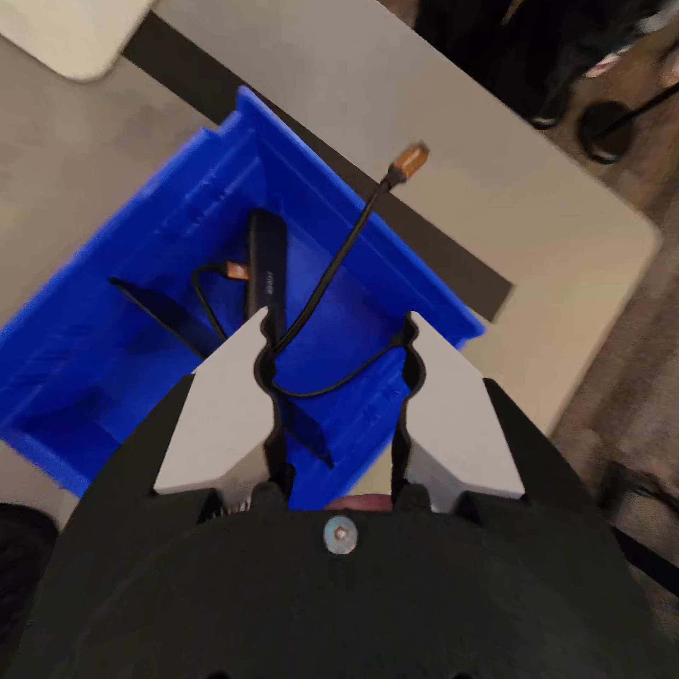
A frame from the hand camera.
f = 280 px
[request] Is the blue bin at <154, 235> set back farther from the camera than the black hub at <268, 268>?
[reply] no
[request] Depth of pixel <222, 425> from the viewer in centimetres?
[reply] around 7 cm
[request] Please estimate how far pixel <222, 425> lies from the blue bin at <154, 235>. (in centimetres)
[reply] around 17 cm
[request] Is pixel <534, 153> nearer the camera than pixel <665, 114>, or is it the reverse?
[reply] pixel <534, 153>
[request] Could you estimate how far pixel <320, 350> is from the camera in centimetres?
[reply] around 28 cm
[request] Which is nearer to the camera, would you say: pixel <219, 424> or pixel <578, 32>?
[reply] pixel <219, 424>
